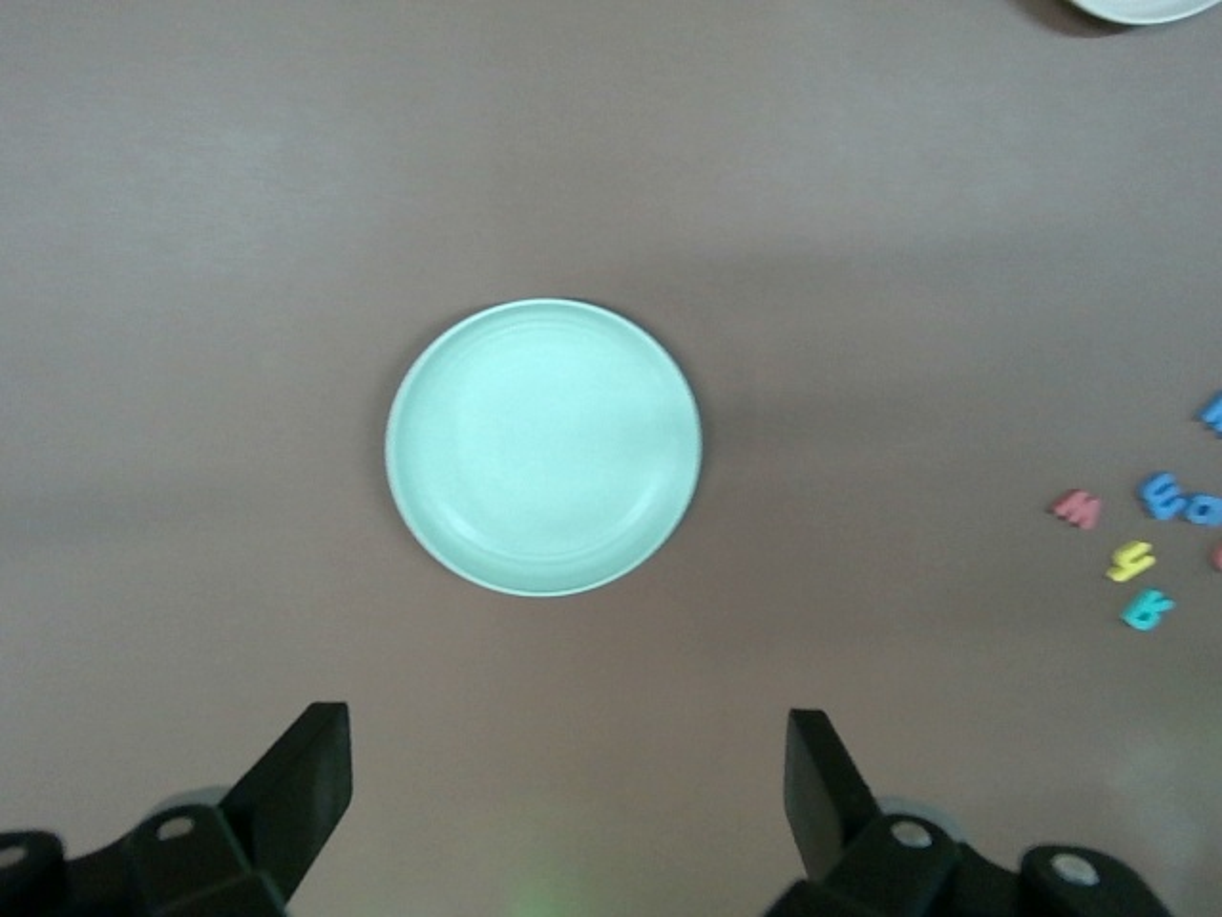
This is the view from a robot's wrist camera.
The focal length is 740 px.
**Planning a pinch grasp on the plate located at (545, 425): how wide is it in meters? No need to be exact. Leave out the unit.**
0.20

